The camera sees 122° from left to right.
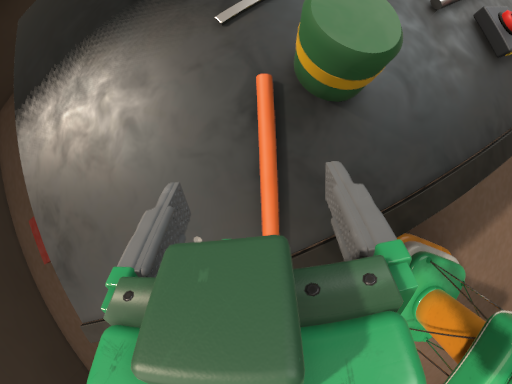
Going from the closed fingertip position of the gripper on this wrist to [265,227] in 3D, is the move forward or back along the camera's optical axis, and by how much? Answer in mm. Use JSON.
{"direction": "forward", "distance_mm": 121}

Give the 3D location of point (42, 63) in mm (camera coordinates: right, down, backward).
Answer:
(-449, -270, -312)

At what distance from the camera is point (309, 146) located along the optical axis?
11.29 inches

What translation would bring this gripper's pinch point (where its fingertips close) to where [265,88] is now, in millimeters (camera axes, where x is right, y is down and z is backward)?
(13, -121, -109)

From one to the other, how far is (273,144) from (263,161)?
2.3 cm

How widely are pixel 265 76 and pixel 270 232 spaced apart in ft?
0.610

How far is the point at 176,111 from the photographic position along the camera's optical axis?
0.296 m

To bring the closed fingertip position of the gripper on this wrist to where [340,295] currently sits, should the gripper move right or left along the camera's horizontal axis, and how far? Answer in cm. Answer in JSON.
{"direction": "right", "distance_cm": 2.5}

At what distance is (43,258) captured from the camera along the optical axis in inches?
41.45

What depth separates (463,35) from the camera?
250 millimetres

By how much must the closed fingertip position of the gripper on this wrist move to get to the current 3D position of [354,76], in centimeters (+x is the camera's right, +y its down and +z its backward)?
(9.5, -10.8, -4.0)

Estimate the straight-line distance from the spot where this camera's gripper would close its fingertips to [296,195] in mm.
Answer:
143

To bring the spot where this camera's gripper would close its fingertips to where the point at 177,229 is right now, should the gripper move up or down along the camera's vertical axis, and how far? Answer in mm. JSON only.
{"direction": "down", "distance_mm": 25}

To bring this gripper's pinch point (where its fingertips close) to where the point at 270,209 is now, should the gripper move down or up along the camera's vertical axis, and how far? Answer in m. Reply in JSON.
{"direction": "down", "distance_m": 0.022}

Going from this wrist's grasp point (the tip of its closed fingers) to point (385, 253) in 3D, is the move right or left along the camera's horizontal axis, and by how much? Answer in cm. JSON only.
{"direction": "right", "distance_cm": 5.0}

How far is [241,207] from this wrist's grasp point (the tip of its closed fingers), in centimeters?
14.2

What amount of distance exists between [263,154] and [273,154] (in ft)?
0.038

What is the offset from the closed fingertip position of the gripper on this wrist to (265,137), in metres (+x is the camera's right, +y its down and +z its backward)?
(0.012, -0.061, -0.113)

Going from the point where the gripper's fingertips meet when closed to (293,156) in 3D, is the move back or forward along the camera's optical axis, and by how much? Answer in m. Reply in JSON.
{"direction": "forward", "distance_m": 0.131}

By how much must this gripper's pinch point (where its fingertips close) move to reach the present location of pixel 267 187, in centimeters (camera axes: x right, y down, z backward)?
(1.5, -0.4, -11.6)
